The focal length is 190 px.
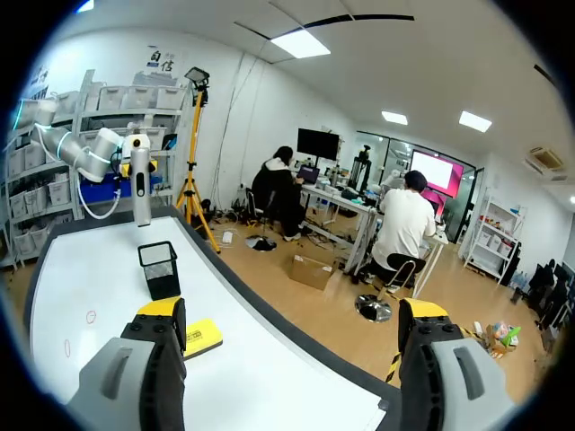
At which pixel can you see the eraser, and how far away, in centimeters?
(204,336), 24.3 centimeters

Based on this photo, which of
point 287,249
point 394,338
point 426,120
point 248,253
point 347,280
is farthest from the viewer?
point 426,120

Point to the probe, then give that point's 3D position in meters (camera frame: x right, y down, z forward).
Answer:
(140, 184), at (-0.342, -0.080, 0.322)

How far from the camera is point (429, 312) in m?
0.065

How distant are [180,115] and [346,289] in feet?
8.383

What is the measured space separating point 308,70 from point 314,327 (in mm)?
3756

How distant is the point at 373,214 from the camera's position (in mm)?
1683

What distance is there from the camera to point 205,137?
2.232 metres

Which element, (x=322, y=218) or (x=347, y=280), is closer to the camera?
(x=347, y=280)

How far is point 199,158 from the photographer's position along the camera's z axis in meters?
2.280

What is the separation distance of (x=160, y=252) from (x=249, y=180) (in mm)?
2893

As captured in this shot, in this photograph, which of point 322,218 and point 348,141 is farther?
point 348,141

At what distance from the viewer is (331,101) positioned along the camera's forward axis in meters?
3.972

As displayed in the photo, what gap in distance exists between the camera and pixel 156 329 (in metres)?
0.056

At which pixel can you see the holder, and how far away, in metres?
(160,267), 0.283 metres

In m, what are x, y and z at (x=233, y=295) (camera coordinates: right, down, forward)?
(-0.130, 0.169, 0.382)

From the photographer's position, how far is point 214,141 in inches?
92.91

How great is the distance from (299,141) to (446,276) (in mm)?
3114

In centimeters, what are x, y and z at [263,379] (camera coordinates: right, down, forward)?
(-4.4, 24.8, 21.4)

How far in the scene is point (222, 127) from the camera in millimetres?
2371
